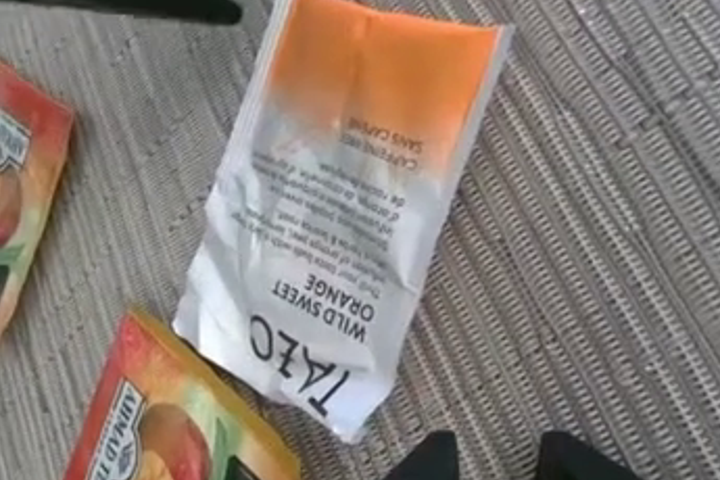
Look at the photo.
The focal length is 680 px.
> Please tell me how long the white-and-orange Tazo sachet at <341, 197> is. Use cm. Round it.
close to 8 cm
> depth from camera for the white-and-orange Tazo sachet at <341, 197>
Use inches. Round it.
Roughly 5 in.
